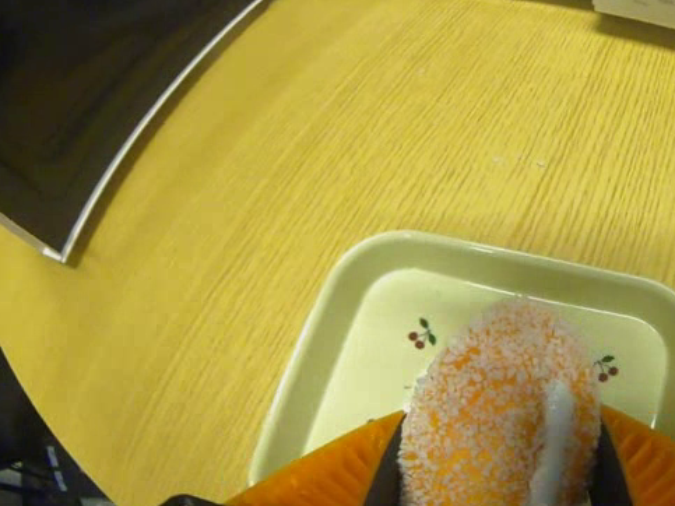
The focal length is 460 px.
Measured from the camera, the surface at (x=633, y=306) is 136 millimeters away.
The image puts the orange sugar-coated bun seen at (x=498, y=434) at a depth of 100 millimeters.
The 3D distance between the pale square plate seen at (x=382, y=334) and the orange sugar-coated bun seen at (x=498, y=434) comes to 81 millimeters.
Of the pale square plate seen at (x=382, y=334) and the surface at (x=533, y=45), nearest the camera position is the pale square plate seen at (x=382, y=334).
Between the surface at (x=449, y=147) and the surface at (x=173, y=87), the one that comes first in depth is the surface at (x=449, y=147).
